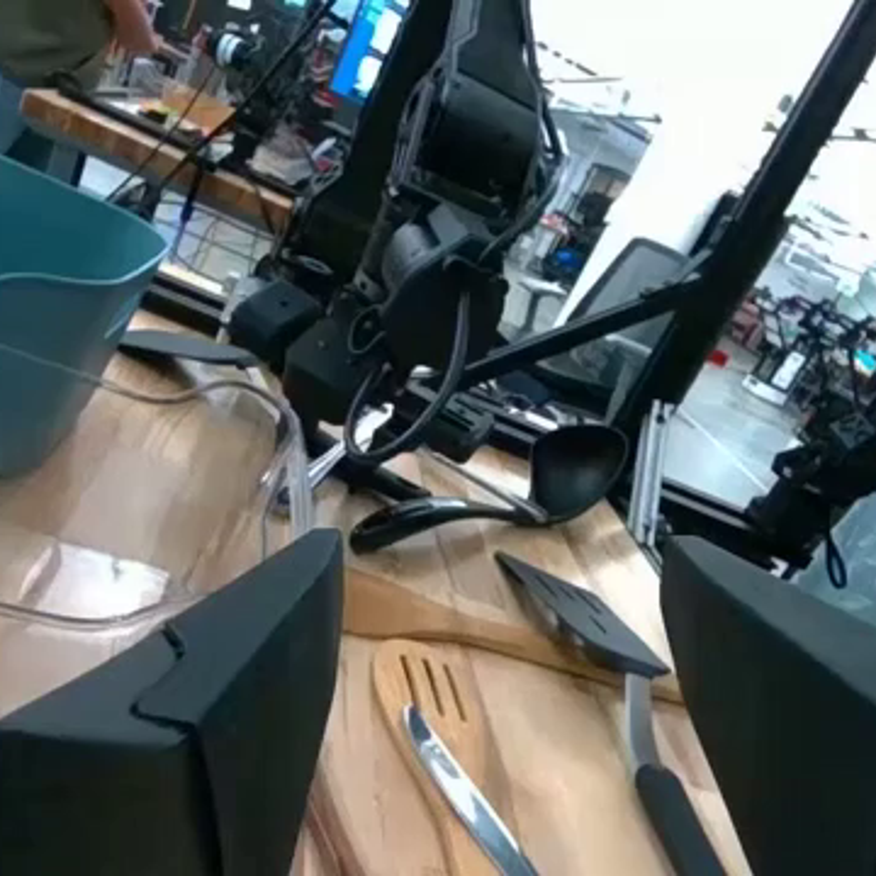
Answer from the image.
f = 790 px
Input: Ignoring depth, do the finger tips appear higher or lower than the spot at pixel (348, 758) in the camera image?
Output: Higher
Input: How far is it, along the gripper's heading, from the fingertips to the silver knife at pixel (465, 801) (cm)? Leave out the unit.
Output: 15.3
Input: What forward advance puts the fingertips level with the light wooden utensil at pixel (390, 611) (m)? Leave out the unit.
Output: 0.269
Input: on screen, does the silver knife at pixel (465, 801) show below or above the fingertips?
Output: Below
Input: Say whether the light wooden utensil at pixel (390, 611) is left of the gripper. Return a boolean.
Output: True
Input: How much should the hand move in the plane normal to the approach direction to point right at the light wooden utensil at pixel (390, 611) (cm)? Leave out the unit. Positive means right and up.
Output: [-3.5, -17.3]
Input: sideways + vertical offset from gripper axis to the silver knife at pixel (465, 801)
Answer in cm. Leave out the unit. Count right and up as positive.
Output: [0.1, -18.9]
